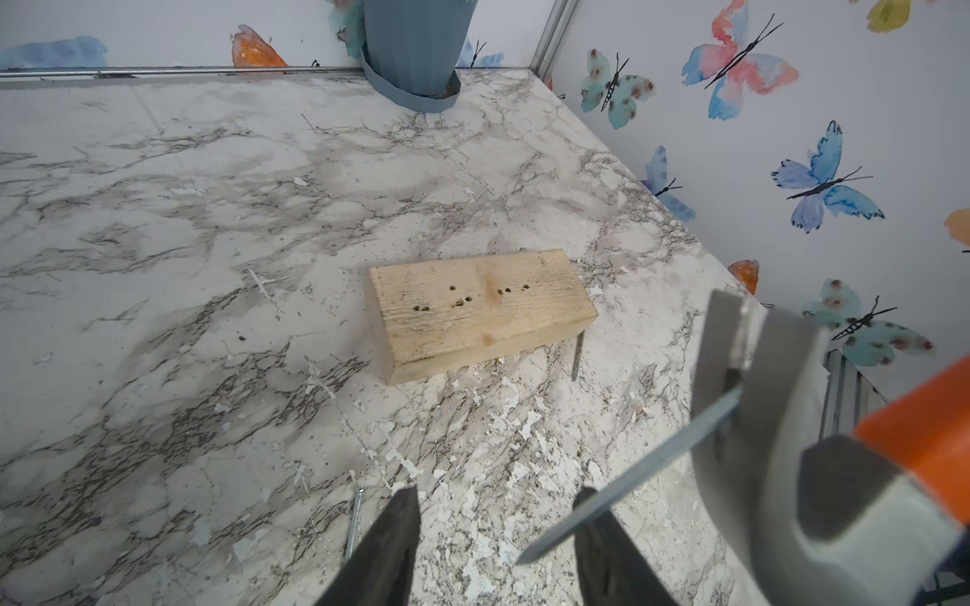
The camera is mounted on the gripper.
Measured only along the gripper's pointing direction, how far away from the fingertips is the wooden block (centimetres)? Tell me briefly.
To be level with the wooden block, the gripper must still advance 17.8 cm.
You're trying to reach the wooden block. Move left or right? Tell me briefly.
Relative to my fingers, the wooden block is on my left.
